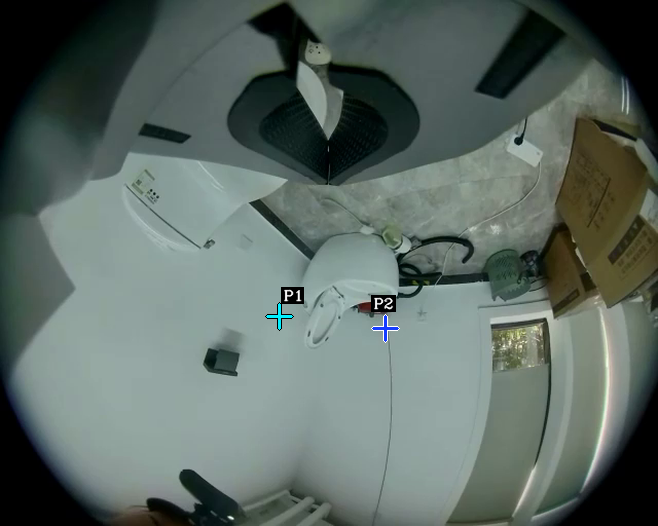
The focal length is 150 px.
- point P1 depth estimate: 111.2 centimeters
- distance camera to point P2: 138.5 centimeters
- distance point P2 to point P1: 98.8 centimeters
